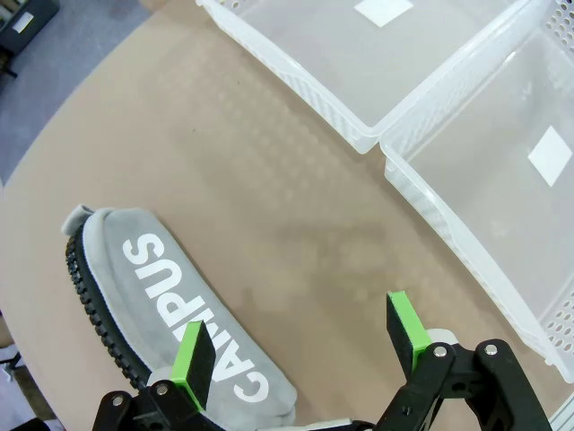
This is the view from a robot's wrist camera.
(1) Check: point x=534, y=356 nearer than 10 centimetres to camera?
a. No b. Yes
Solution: a. No
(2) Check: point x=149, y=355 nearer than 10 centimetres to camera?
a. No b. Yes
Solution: a. No
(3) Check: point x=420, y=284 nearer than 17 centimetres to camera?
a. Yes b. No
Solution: b. No
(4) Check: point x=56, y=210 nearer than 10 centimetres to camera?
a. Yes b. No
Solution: b. No
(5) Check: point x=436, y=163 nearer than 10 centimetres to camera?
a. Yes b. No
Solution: b. No
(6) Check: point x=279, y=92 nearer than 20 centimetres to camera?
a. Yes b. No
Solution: b. No
